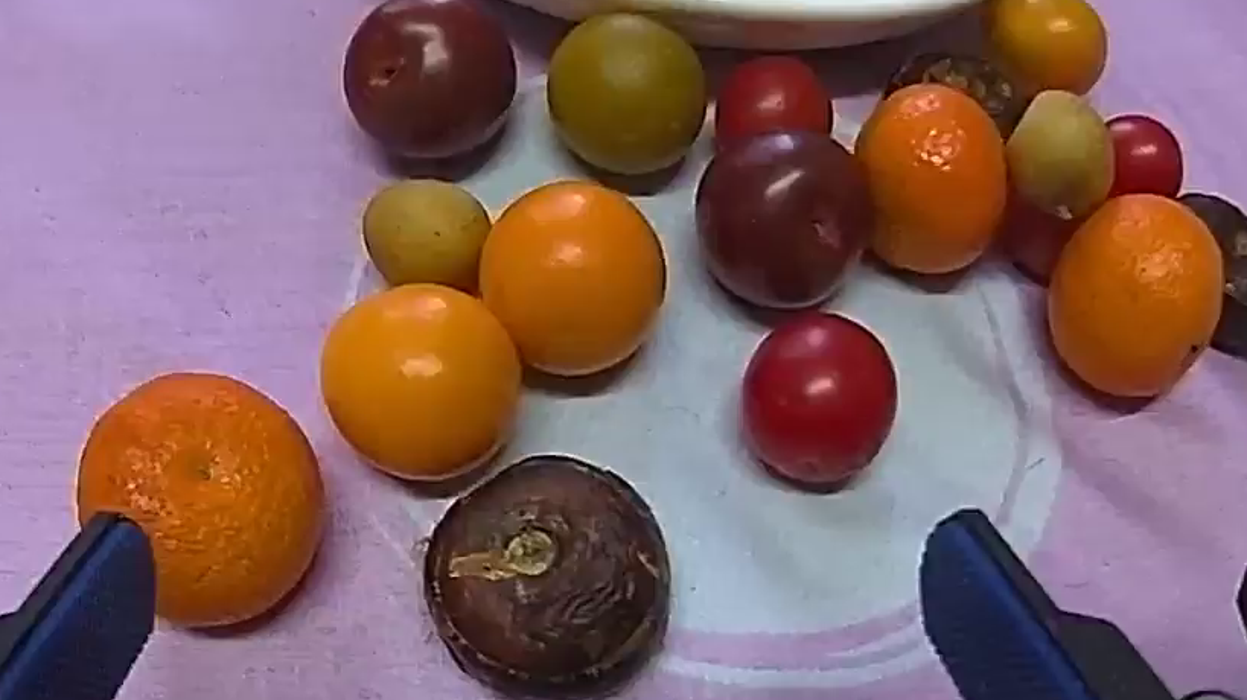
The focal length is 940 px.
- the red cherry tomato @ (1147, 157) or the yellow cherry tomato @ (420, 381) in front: yellow cherry tomato
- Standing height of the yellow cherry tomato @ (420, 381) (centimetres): 3
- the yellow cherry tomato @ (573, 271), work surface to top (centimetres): 3
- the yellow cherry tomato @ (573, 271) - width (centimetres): 3
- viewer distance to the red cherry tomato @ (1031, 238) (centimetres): 20
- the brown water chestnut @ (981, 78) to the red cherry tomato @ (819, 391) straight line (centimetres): 12
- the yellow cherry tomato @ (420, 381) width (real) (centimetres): 4
